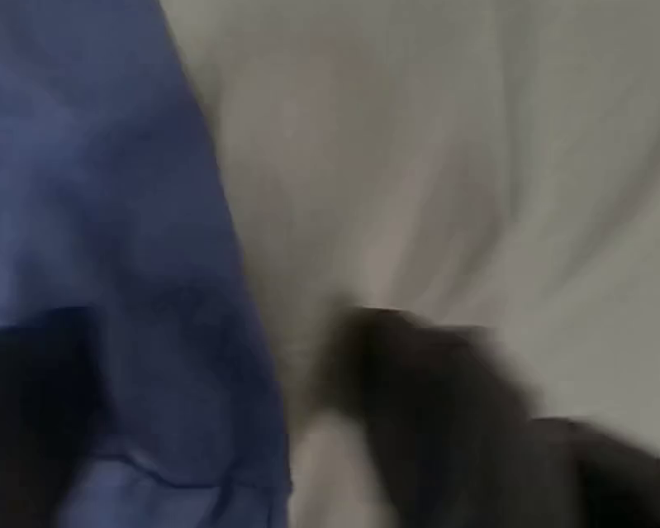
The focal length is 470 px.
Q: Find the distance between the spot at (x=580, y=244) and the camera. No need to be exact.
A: 12cm.
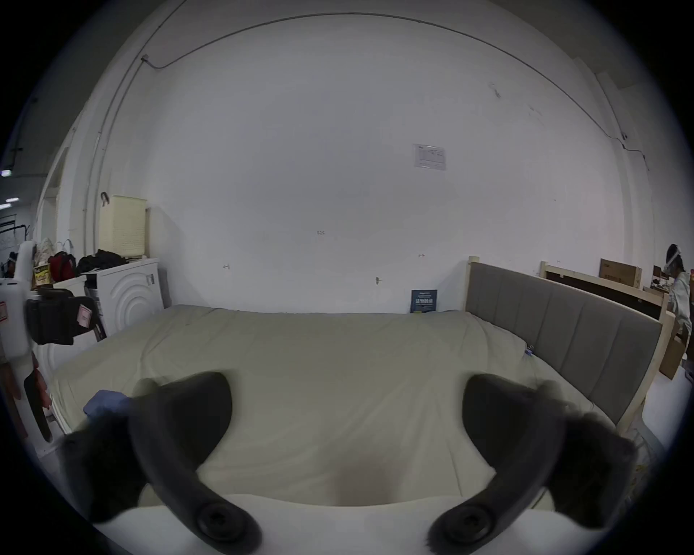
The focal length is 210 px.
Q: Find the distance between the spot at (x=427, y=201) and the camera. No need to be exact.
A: 113cm.
